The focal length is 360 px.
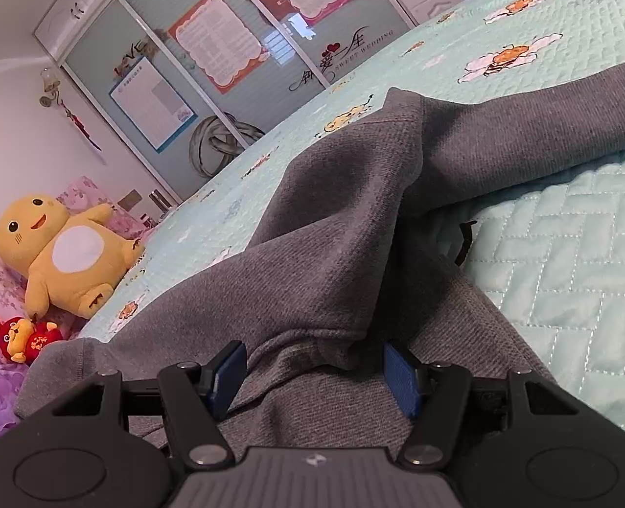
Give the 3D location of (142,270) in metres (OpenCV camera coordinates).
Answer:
(-0.483, 0.046, 0.960)

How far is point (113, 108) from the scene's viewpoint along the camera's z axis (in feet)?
7.194

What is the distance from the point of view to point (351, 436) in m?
0.119

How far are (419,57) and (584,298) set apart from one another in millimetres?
736

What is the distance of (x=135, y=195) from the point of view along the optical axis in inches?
86.64

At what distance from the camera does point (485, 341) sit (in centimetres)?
11.9

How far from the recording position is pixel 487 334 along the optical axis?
12.0 cm

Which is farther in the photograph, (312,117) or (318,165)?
(312,117)

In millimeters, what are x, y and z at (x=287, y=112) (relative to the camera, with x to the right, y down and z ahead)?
(-162, -911, 2224)

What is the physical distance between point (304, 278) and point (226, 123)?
7.678 ft

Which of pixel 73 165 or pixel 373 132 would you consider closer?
pixel 373 132

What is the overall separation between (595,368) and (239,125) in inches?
95.77

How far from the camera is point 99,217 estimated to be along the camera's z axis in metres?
1.318

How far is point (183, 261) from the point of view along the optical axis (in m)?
0.636

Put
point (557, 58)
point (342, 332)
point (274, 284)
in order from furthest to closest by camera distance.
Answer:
point (557, 58)
point (274, 284)
point (342, 332)

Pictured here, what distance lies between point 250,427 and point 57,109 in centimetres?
259.3

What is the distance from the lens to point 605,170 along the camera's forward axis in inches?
5.26

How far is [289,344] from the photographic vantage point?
16.8 cm

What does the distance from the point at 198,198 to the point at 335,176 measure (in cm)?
124.8

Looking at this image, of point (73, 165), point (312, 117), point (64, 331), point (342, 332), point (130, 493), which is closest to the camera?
point (130, 493)

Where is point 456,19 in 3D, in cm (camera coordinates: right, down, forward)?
(41.0, -67.7, 83.0)

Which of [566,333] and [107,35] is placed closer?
[566,333]

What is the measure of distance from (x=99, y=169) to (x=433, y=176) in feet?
7.803
